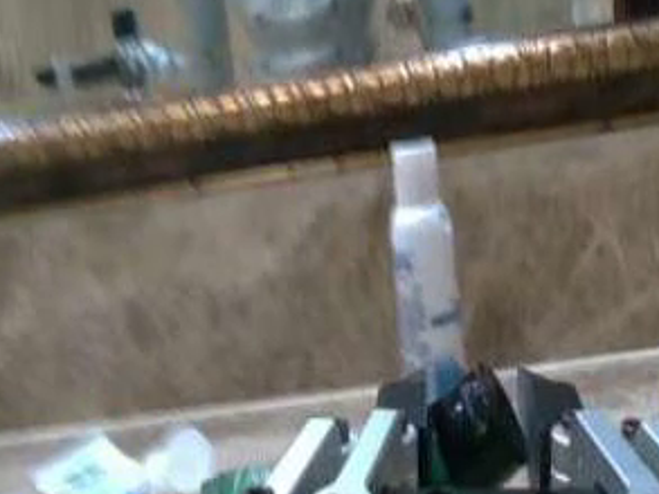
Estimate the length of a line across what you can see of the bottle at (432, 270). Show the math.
Real span ~ 3.4 cm
Endpoints: (398, 273), (454, 269)
Apparent span = sqrt((454 - 398)**2 + (273 - 269)**2) = 56 px
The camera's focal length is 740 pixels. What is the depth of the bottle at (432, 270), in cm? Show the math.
Depth = focal length * real span / apparent span = 740 * 3.4 / 56 = 44.9 cm
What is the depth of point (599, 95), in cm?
50.6
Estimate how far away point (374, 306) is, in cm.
53.4
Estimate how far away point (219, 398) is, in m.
0.55
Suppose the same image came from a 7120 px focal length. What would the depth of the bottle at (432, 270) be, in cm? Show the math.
Depth = focal length * real span / apparent span = 7120 * 3.4 / 56 = 432.3 cm
